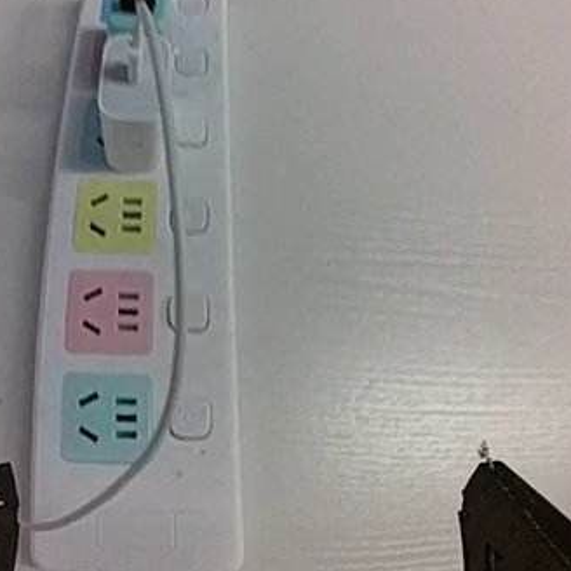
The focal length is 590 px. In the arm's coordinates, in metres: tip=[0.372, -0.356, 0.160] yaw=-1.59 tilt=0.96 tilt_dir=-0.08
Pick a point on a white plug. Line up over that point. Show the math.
White plug: pixel (127, 93)
Going straight down, the gripper lands at: (212, 505)
Gap right in the image ≈ -0.037 m
Gap up in the image ≈ 0.144 m
Image right, in the arm's axes = (cos(yaw), sin(yaw)) = (cos(-1.59), sin(-1.59)) = (-0.019, -1.000)
Image up, in the arm's axes = (-sin(yaw), cos(yaw)) = (1.000, -0.019)
Move = gap right · image right + gap up · image up = -0.037 · (-0.019, -1.000) + 0.144 · (1.000, -0.019) = (0.145, 0.034) m
Goal = tip + move = (0.372, -0.356) + (0.145, 0.034) = (0.517, -0.322) m
Length of the move = √(0.145² + 0.034²) = 0.149 m
Lined up before moving (within 0.02 m)? 0.149 ≥ 0.02, so no
